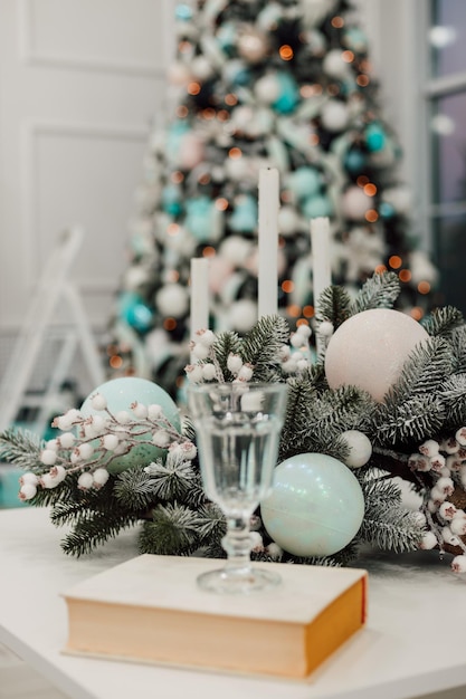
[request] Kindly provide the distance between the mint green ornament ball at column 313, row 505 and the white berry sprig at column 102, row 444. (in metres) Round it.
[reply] Roughly 0.2 metres.
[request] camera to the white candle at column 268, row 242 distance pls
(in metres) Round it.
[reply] Roughly 1.4 metres.
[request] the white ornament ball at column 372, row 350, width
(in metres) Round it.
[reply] About 0.1 metres, judging by the image.
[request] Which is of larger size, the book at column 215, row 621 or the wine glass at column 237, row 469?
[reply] The book comes out bigger.
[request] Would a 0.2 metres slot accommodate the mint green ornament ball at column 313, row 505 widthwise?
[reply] Yes
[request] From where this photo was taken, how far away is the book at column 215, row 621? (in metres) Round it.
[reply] The book at column 215, row 621 sits about 1.0 metres away.
